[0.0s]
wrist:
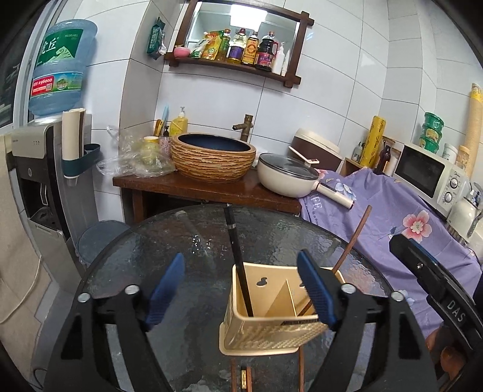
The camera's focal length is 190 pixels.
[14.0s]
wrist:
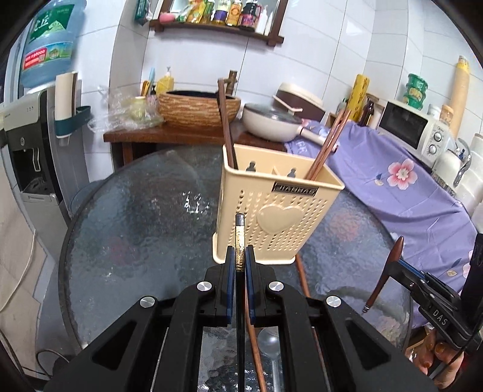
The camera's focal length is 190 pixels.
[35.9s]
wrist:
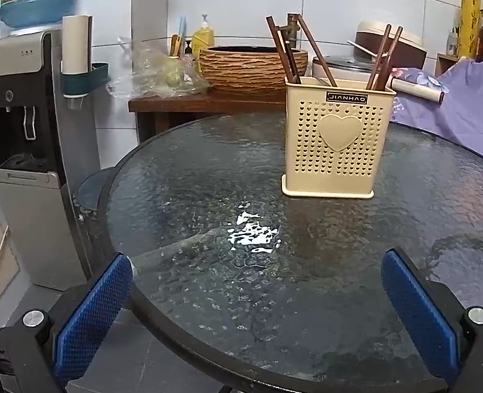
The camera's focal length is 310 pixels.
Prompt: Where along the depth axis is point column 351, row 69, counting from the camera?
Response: Depth: 86.2cm.

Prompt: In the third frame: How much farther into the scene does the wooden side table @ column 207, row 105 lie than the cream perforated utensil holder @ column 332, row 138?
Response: By about 54.1cm.

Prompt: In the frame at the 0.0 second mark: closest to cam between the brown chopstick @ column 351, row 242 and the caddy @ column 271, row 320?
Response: The nearer one is the caddy.

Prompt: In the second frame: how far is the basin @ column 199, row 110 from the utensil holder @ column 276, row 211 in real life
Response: Around 60.3cm, point to point.

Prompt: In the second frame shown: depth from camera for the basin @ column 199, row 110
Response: It's roughly 63.8cm from the lens.

